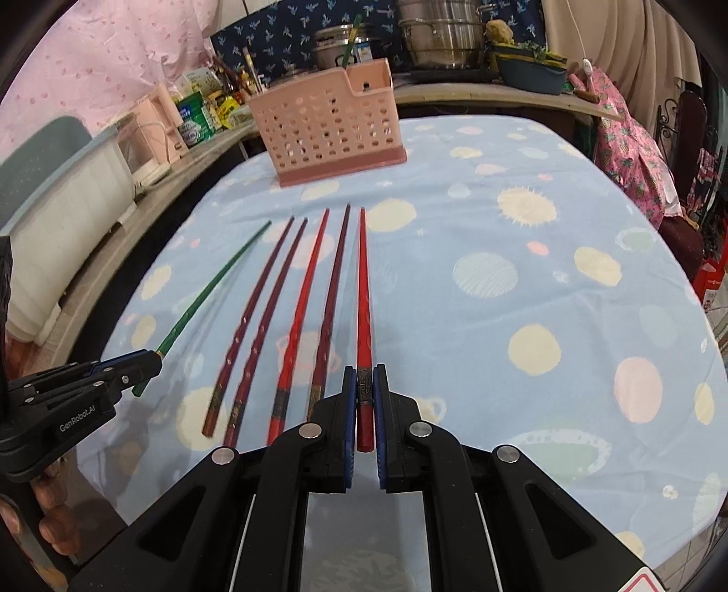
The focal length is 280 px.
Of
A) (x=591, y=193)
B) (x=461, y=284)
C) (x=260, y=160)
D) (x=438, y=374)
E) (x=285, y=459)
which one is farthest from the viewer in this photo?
(x=260, y=160)

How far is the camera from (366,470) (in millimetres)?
132

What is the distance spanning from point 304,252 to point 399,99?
0.543 m

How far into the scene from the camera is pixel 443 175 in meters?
0.295

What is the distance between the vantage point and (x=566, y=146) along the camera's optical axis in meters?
0.314

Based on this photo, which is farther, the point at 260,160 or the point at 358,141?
the point at 260,160

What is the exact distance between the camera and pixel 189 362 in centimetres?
20.6

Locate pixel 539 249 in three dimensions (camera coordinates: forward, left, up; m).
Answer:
(0.196, -0.142, 0.046)

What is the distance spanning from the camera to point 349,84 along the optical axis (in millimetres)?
256

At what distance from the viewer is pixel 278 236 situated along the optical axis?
0.287m

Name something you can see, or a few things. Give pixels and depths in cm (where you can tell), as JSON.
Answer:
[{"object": "chair", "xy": [683, 137]}, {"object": "bright red chopstick", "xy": [363, 292], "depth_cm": 20.1}]

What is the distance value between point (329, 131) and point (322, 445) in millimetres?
352

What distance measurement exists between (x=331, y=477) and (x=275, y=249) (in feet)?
0.809

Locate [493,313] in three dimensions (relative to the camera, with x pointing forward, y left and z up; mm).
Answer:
(172, -84, -5)

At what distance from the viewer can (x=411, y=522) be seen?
0.108 m

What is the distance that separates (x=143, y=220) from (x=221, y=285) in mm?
242

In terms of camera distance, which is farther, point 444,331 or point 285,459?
point 444,331

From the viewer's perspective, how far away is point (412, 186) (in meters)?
0.289
